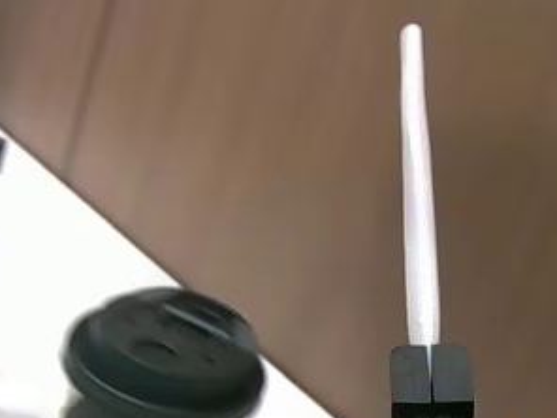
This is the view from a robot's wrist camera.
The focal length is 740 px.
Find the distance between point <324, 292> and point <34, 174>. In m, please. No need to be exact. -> 0.38 meters.
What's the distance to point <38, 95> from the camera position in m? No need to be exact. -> 0.83 meters.
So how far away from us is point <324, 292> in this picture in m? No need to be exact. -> 0.52 meters.
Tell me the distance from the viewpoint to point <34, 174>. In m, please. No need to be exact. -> 0.77 meters.
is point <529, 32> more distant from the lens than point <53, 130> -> No.
